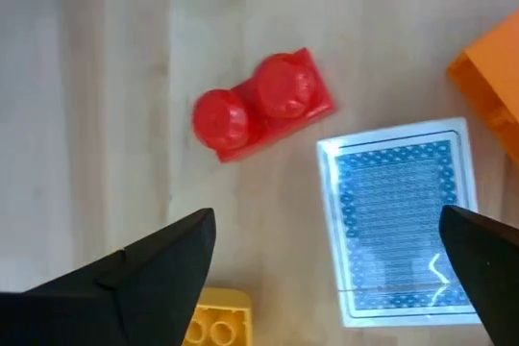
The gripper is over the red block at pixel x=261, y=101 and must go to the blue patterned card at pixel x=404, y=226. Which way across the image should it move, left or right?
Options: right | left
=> right
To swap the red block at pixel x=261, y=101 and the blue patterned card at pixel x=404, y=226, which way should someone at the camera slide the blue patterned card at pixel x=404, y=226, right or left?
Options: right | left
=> left
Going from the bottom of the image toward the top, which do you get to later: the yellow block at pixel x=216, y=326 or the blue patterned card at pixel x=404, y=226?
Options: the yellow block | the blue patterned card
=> the blue patterned card
